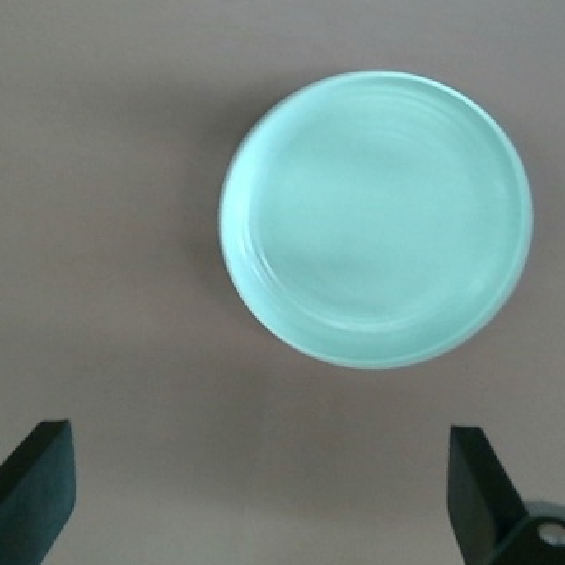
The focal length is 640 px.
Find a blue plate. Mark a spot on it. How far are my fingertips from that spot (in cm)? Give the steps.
Where the fingertips would meet: pixel (266, 438), depth ≈ 16.4 cm
Blue plate: pixel (376, 200), depth ≈ 42.8 cm
Ahead = object depth - fingertip depth = 42.8 - 16.4 = 26.4 cm
Right of the fingertips ≈ 5.6 cm
Down from the fingertips ≈ -6.4 cm
Straight-line distance = √(ahead² + right² + down²) = √(26.4² + 5.6² + (-6.4)²) = 27.7 cm
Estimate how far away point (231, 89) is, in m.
0.412
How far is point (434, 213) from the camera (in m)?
0.430
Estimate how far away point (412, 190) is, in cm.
42.6
